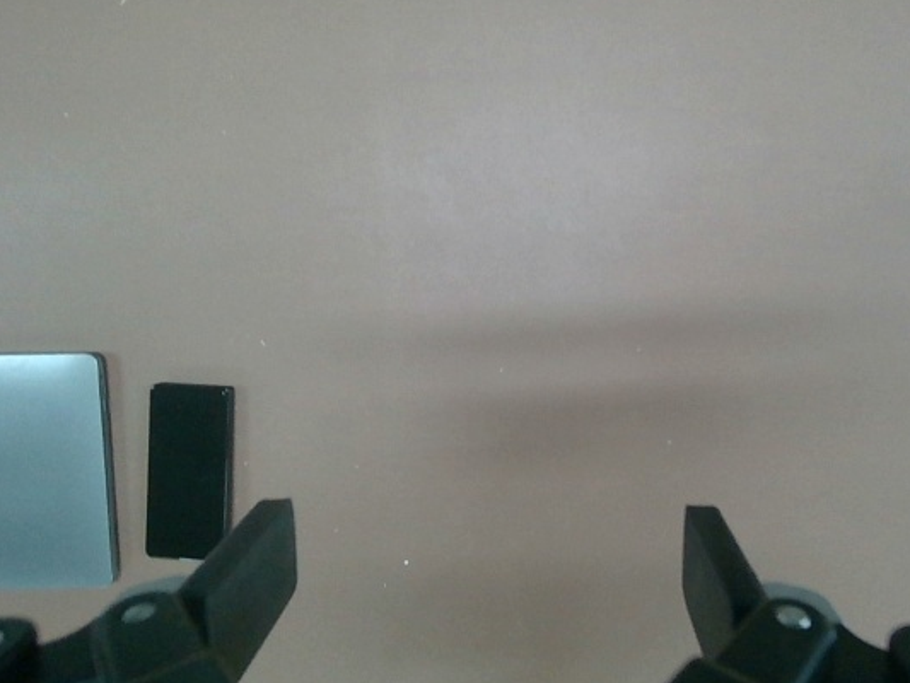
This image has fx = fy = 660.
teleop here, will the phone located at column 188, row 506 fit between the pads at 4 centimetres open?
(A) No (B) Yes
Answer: A
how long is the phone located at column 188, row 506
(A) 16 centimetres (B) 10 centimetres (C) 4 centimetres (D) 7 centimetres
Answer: A
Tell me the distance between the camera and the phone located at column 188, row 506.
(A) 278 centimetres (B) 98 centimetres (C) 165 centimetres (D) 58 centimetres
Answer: D
